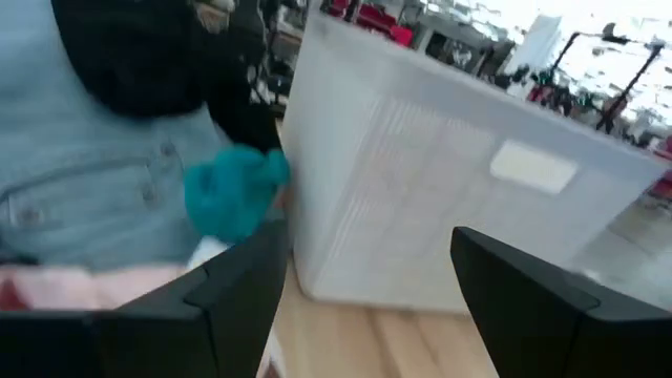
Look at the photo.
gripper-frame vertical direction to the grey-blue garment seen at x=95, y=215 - Down.
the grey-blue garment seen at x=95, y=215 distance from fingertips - 20.9 cm.
